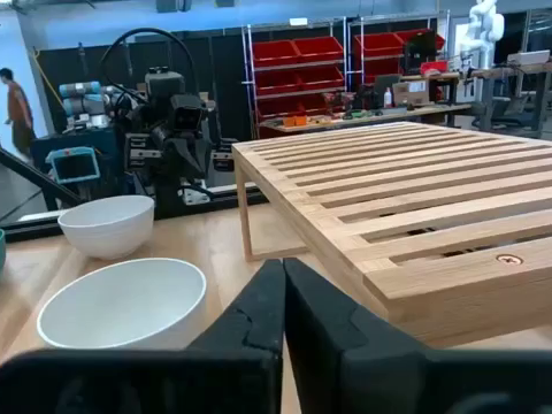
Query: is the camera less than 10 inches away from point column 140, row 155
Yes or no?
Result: no
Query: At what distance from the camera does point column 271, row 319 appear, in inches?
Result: Point column 271, row 319 is at a depth of 3 inches.
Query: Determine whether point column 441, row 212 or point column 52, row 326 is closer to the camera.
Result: In the depth comparison of point column 441, row 212 and point column 52, row 326, the closer one is point column 441, row 212.
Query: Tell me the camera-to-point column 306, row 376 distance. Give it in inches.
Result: Point column 306, row 376 appears at a camera distance of 3 inches.
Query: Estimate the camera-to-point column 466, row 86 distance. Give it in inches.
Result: Looking through the camera, point column 466, row 86 is about 137 inches away.
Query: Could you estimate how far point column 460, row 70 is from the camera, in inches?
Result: The estimated depth of point column 460, row 70 from the camera is 133 inches.
